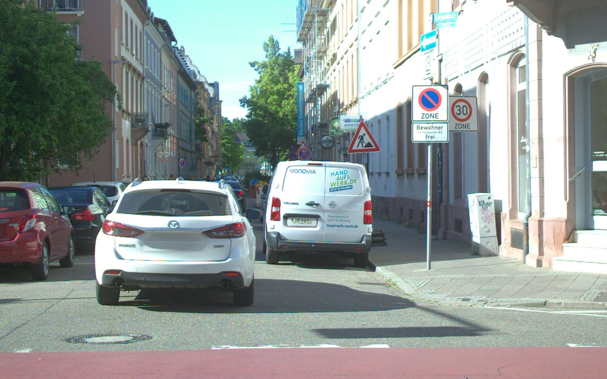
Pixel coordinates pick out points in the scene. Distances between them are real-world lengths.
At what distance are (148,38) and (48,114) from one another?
40.8 meters

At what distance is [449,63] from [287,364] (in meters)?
19.4

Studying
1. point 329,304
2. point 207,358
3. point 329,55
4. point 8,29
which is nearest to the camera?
point 207,358

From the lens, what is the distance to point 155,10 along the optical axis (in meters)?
70.0

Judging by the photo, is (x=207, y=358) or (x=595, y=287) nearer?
(x=207, y=358)

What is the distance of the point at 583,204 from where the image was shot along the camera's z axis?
56.4ft

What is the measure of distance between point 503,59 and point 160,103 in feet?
191

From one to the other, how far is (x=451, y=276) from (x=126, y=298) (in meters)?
5.73

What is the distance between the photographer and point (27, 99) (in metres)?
29.8

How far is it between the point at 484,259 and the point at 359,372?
11.9 meters

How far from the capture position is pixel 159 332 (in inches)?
424

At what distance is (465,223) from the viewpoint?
2539 cm

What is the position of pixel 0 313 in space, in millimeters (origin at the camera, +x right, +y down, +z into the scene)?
(-3298, 1342, 12302)

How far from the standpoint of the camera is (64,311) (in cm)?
1241

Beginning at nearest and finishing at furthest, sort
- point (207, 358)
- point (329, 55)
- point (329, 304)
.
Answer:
1. point (207, 358)
2. point (329, 304)
3. point (329, 55)

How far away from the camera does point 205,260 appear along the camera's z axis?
1205 centimetres

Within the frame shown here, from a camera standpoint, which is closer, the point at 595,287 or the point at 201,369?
the point at 201,369

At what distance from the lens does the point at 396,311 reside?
42.3 ft

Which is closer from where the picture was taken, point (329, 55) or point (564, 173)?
point (564, 173)

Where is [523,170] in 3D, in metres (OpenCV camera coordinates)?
(3.90, -0.33, 20.00)

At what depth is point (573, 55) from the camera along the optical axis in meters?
17.2

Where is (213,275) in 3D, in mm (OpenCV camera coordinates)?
(-956, 902, 11963)

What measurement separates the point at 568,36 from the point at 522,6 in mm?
953
